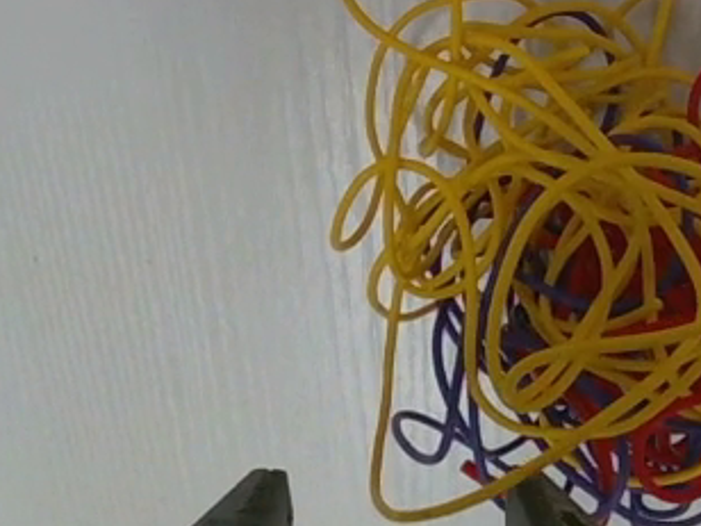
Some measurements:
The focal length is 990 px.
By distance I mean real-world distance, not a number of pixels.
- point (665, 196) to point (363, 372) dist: 0.103m
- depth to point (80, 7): 0.244m
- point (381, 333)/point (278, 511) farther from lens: point (381, 333)
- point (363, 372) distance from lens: 0.243m
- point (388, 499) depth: 0.250m
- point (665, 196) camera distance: 0.161m
